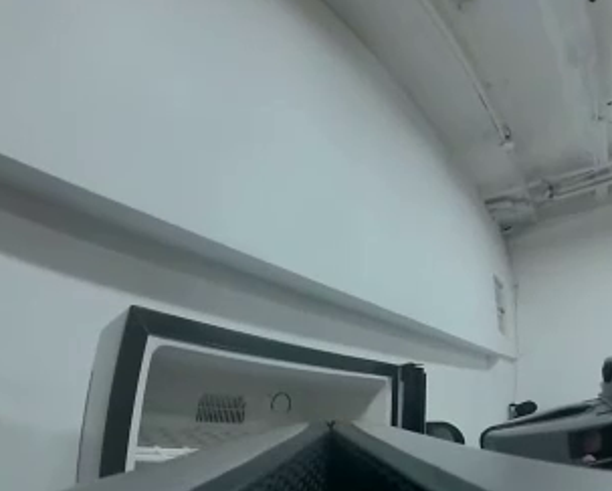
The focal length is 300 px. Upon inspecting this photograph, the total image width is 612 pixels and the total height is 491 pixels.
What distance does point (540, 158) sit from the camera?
2.353 metres

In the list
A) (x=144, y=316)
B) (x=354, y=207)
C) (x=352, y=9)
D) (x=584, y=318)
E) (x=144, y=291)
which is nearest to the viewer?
(x=144, y=316)

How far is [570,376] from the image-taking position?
211.7 centimetres

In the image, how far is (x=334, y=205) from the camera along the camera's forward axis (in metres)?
1.092

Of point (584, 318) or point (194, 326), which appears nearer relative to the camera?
point (194, 326)

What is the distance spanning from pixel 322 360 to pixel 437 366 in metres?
1.543

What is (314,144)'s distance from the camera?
1102 millimetres

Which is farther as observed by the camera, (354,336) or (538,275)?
(538,275)

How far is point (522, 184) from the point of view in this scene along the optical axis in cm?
251.3

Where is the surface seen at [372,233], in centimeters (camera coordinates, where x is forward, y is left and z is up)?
(121.9, -27.0, 5.1)

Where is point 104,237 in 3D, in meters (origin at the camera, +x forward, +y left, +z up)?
(0.673, 0.487, 0.026)

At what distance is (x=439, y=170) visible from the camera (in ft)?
6.595

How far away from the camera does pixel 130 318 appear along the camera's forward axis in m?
0.233

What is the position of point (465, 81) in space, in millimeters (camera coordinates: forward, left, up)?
(1811, -1065, 1144)

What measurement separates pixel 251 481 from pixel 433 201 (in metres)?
1.926

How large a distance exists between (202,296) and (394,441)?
2.611 ft

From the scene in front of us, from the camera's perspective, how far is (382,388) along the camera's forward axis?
1.475 ft

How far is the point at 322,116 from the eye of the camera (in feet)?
3.887

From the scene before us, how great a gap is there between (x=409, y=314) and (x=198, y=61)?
4.030ft

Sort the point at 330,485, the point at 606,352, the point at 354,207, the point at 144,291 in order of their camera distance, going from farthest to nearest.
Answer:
the point at 606,352, the point at 354,207, the point at 144,291, the point at 330,485

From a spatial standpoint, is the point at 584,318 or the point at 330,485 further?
the point at 584,318

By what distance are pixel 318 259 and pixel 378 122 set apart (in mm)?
962

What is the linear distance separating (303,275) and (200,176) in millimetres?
400
